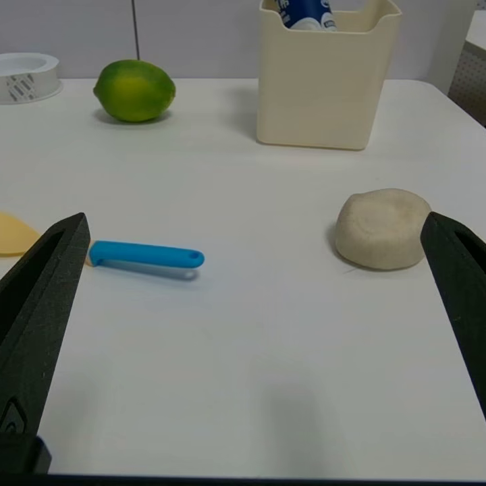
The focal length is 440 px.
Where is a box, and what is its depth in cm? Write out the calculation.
Pixel: (323, 81)
Edges: (259, 72), (385, 75)
Apparent size = √((385 − 259)² + (75 − 72)²) = 126 px
True size ≈ 10.8 cm
Depth = focal length × true size ÷ apparent size = 440 × 10.8 ÷ 126 = 37.7 cm
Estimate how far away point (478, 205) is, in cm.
35.2
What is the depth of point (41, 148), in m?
0.438
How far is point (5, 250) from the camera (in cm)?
30.1
